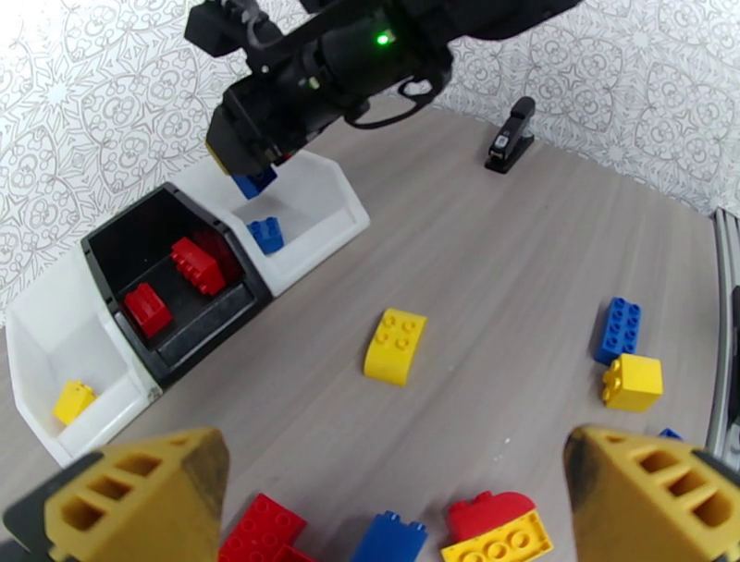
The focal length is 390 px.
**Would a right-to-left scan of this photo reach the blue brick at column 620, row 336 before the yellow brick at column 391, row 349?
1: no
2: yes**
2: yes

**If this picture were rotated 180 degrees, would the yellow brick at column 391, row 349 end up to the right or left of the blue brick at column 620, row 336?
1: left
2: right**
2: right

